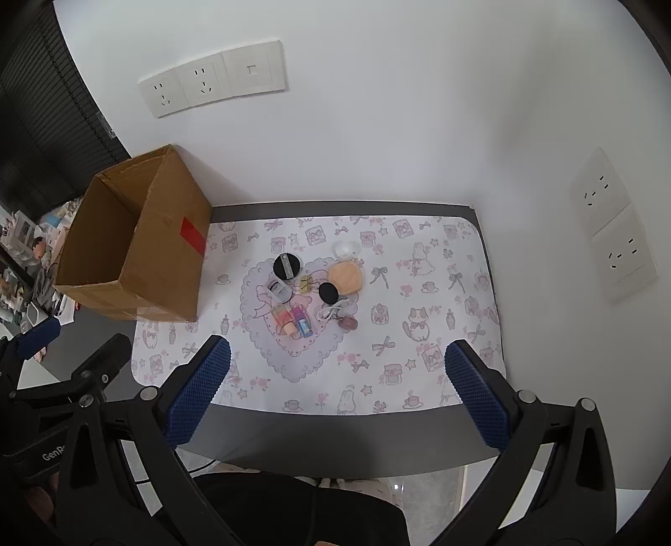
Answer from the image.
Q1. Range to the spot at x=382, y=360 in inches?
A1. ~15.9 inches

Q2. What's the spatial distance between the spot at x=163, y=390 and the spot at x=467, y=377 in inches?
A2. ~4.5 inches

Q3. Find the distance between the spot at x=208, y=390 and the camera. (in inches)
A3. ~3.4 inches

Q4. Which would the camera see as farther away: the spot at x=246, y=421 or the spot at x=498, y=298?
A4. the spot at x=498, y=298

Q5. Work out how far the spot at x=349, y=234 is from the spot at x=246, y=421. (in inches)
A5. ~15.7 inches

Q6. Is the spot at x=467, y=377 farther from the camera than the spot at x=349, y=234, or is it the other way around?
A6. the spot at x=349, y=234

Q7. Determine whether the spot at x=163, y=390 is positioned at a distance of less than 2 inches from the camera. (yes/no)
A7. no

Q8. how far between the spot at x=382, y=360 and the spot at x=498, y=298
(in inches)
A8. ~10.2 inches

